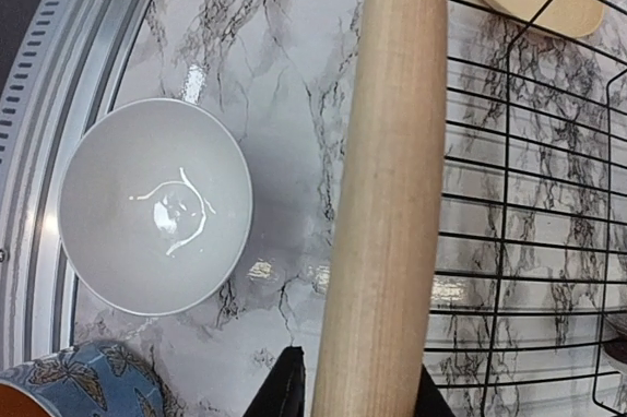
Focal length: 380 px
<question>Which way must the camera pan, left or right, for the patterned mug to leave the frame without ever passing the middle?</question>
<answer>right</answer>
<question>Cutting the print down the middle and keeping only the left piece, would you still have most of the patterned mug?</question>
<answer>yes</answer>
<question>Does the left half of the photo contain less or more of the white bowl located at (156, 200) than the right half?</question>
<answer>more</answer>
